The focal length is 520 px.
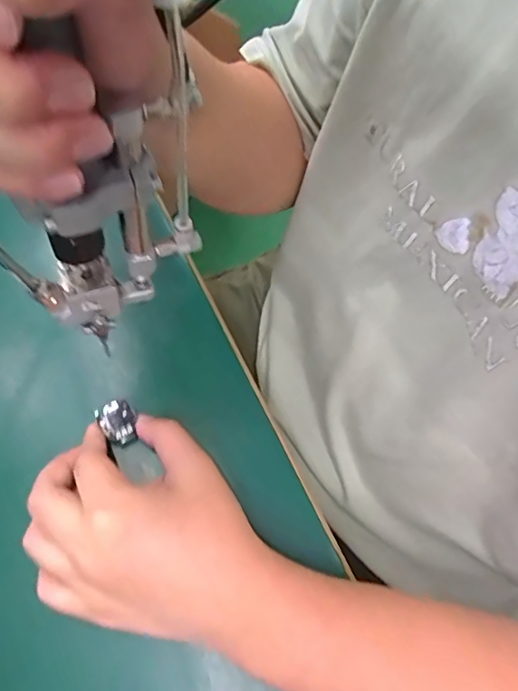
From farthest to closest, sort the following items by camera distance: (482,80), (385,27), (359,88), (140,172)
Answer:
(359,88) → (385,27) → (482,80) → (140,172)

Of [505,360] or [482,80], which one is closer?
[482,80]

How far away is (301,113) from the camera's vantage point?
34.7 centimetres

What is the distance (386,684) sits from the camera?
261 millimetres

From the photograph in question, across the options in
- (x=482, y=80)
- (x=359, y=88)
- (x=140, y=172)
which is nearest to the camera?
(x=140, y=172)

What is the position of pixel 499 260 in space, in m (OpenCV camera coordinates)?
(0.115, -0.041, 0.255)

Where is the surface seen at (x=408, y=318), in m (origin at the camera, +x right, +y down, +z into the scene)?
(0.090, -0.017, 0.320)

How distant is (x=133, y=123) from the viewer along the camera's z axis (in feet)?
0.60

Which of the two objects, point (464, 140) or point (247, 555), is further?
point (247, 555)

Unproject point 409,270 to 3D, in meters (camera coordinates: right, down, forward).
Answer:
(0.088, -0.045, 0.308)

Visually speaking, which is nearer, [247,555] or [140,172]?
[140,172]

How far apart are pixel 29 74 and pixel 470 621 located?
31.1 centimetres

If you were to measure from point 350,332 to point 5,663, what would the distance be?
289 mm

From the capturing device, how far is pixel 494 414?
28.9 centimetres

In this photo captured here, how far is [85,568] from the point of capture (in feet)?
0.91

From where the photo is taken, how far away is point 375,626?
0.27m

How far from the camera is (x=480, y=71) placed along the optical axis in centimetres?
23.1

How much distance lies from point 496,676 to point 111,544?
197 millimetres

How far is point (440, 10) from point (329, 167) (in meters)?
0.12

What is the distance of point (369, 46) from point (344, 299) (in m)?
0.15

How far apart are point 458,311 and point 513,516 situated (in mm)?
127

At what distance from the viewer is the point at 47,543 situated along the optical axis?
28.2 cm

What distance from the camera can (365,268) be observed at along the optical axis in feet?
1.09
